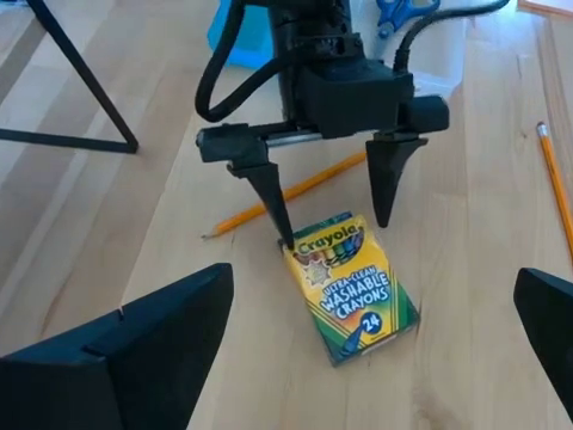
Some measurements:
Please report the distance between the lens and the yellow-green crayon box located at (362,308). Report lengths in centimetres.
About 28.4 centimetres.

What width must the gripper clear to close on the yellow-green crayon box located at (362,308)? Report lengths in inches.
About 2.7 inches.

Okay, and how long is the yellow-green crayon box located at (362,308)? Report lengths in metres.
About 0.103 metres.

